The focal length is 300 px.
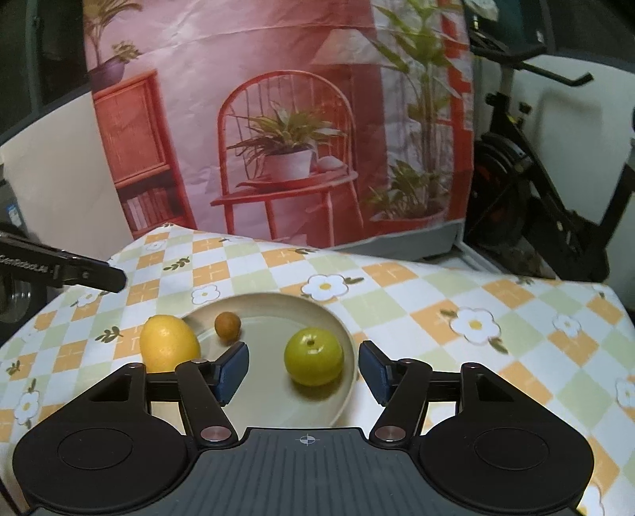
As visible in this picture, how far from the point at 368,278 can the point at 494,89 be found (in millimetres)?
1077

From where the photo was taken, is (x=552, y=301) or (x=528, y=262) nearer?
(x=552, y=301)

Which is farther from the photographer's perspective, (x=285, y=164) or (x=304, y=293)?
(x=285, y=164)

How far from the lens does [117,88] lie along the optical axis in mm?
563

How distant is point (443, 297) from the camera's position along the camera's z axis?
309 mm

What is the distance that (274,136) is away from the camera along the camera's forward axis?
775mm

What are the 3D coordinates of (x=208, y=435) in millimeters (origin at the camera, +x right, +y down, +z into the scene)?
(-21, 34, 56)

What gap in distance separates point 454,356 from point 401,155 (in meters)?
0.838

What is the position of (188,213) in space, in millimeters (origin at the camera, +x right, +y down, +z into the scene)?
(-342, -191, 819)

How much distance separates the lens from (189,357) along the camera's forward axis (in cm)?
23.3

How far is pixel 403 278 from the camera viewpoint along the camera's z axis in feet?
1.152

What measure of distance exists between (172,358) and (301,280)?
0.645 ft

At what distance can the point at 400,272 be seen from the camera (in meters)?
0.363

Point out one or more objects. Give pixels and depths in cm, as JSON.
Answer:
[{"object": "green fruit", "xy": [314, 356], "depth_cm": 21.9}, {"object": "small brown fruit", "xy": [227, 324], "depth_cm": 27.9}, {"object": "checked tabletop", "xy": [496, 318], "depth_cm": 26.6}, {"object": "lemon", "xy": [169, 343], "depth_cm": 22.8}]

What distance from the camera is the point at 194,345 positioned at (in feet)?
0.795

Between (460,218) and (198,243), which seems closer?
(198,243)

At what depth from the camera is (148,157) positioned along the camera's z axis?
69.8cm

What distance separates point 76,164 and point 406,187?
1282mm
